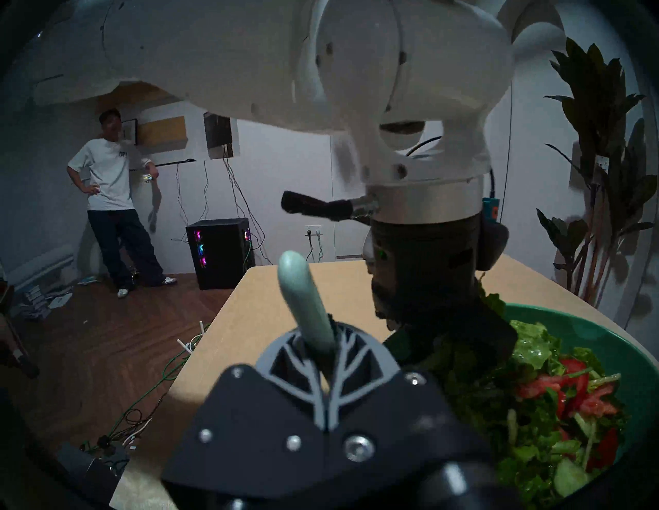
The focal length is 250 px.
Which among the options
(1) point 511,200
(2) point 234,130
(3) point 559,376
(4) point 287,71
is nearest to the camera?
(4) point 287,71

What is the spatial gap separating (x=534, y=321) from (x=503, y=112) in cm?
226.2

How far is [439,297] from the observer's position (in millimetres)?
156

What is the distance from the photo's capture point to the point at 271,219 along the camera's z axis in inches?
94.51

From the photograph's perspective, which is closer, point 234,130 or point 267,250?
point 234,130

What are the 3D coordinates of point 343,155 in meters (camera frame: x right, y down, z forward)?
(0.155, -0.901, 2.220)

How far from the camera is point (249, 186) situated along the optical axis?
2281mm

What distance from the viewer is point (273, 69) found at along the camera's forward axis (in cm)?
12.5

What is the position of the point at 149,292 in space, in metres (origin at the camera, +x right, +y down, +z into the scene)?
(-1.614, 0.337, 2.131)

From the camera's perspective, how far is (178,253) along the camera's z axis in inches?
96.59

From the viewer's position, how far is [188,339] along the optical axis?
1.49 meters

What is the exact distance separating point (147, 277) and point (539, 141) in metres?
3.36

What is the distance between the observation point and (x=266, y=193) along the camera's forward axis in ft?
7.58

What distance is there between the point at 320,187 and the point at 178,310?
5.216 ft

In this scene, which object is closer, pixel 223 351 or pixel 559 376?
pixel 559 376

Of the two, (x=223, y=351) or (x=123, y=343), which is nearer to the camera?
(x=223, y=351)

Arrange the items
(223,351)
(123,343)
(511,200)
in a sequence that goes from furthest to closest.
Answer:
(511,200) > (123,343) > (223,351)

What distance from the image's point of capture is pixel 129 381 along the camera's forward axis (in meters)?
1.15

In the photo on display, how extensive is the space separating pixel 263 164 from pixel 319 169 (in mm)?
510

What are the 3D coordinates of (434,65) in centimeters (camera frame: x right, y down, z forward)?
(5.0, -8.8, 10.3)

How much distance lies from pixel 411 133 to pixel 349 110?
4.9cm

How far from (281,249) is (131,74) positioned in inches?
94.44

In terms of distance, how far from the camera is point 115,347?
140.5cm
